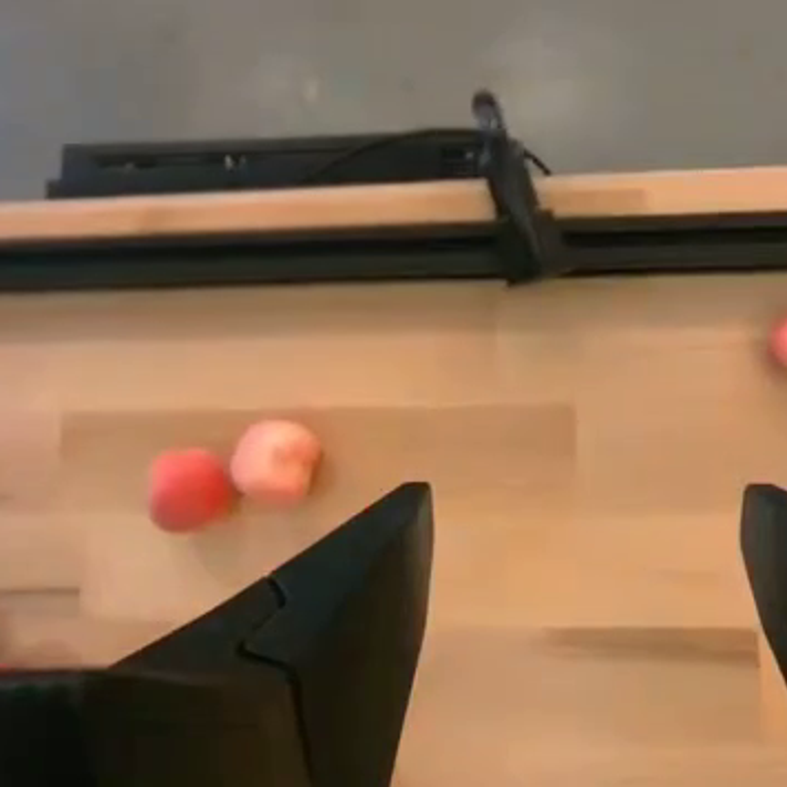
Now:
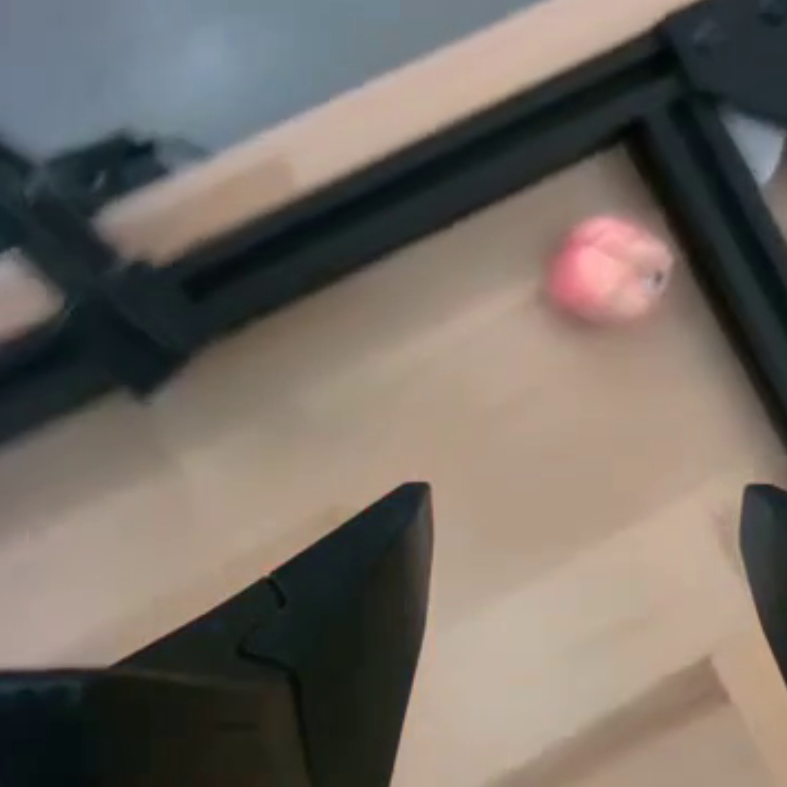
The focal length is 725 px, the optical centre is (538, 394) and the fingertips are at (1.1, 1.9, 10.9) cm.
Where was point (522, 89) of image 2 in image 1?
out of view
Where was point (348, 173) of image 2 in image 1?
[680, 215]
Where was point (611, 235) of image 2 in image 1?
out of view
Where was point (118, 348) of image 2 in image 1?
[515, 254]
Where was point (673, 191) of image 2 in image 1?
out of view
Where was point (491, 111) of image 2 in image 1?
[784, 215]
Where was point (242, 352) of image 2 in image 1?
[564, 291]
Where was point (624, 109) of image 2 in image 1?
out of view
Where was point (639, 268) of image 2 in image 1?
out of view
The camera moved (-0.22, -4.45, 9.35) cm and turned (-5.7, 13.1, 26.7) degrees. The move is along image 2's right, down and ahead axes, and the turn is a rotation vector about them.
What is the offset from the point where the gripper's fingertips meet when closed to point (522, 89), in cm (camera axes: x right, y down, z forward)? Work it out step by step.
Same point in image 1: out of view, so can't triangulate
Depth ≈ 18.5 cm
Right of the camera = (x − centre x) × depth ÷ focal length = (522 − 538) × 18.5 ÷ 725 = -0.4 cm
Down from the camera = (y − centre y) × depth ÷ focal length = (89 − 394) × 18.5 ÷ 725 = -7.8 cm
Offset = (right, down, depth) − fingertips = (-0.4, -7.8, 18.5) − (1.1, 1.9, 10.9) = (-1.5, -9.7, 7.6) cm
If I closed now, would that point be between the fingertips? no
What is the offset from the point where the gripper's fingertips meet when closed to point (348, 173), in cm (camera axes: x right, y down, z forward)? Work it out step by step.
Same point in image 1: (680, 215)
Lens distortion: small
Corrected for the turn = (680, 215) rotated by (5.7, -13.1, -26.7) degrees = (405, 132)
Disparity in x = 405 − 348 = 57 px
Pixels from centre = 405 − 538 = -133 px
Depth = (focal length × move right − pixels from centre × move ahead) ÷ disparity = (725 × (-0.22) − (-133) × 9.35) ÷ 57 = (-159.5 − (-1243.55)) ÷ 57 = 1084.05 ÷ 57 = 19.0 cm
Right of the camera = (x − centre x) × depth ÷ focal length = (348 − 538) × 19.0 ÷ 725 = -5.0 cm
Down from the camera = (y − centre y) × depth ÷ focal length = (173 − 394) × 19.0 ÷ 725 = -5.8 cm
Offset = (right, down, depth) − fingertips = (-5.0, -5.8, 19.0) − (1.1, 1.9, 10.9) = (-6.1, -7.7, 8.1) cm
If I closed now, would that point be between the fingertips? no
